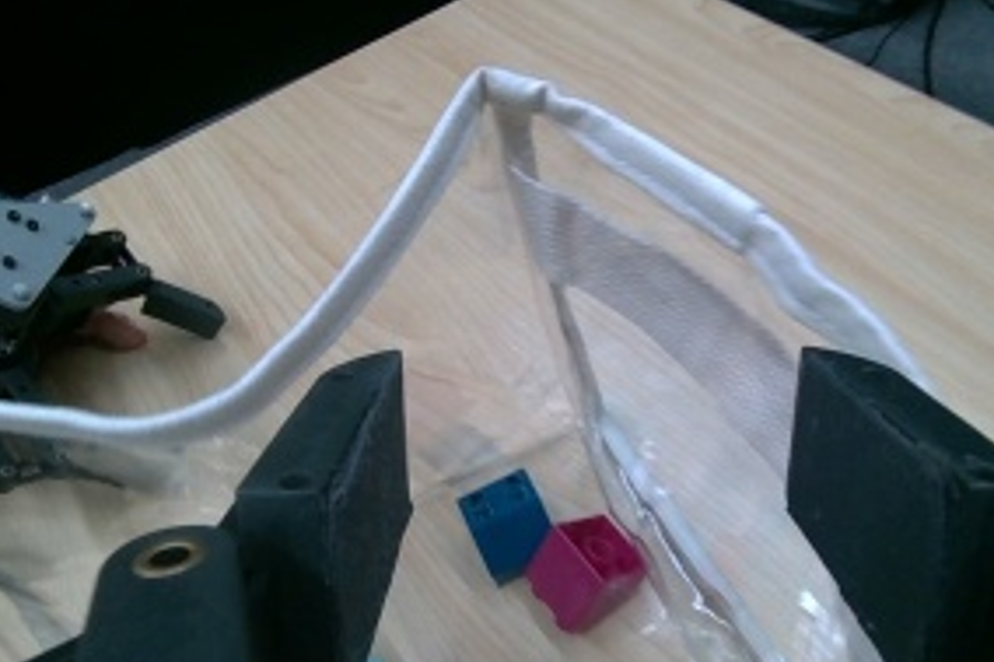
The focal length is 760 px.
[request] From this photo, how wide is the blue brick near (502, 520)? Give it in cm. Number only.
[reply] 2.9
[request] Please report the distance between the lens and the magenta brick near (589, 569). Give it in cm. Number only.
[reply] 28.7
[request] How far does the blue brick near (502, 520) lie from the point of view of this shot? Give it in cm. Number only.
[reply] 30.5
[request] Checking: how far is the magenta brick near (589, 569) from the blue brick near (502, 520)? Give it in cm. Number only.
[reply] 4.1
